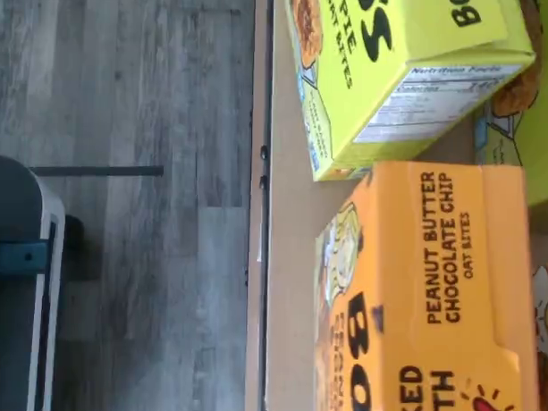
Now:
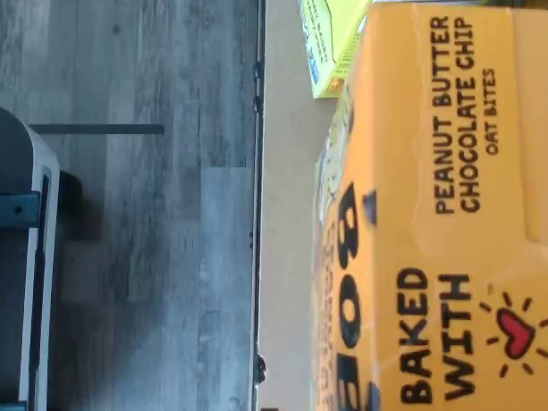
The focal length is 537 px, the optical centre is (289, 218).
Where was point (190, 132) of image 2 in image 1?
[188, 174]
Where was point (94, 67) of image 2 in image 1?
[96, 112]
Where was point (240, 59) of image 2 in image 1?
[236, 104]
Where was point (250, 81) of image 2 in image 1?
[246, 125]
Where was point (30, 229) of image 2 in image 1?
[38, 275]
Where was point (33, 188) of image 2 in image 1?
[42, 237]
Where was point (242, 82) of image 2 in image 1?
[238, 126]
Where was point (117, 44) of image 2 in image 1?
[119, 90]
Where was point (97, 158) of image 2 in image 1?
[98, 199]
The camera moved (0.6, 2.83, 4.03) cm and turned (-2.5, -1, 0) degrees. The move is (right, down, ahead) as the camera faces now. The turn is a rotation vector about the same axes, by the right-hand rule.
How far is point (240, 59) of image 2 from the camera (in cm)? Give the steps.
In image 1: (236, 104)
Lens distortion: small
Corrected for the turn = (236, 104) rotated by (2.5, 1, 0) degrees = (245, 79)
Disparity in y = 79 - 59 = 20 px
Pixels from centre = 79 - 218 = -139 px
Depth = (focal length × move down - pixels from centre × move ahead) / disparity = (537 × 2.83 - (-139) × 4.03) / 20 = (1519.71 - (-560.17)) / 20 = 2079.88 / 20 = 104.0 cm
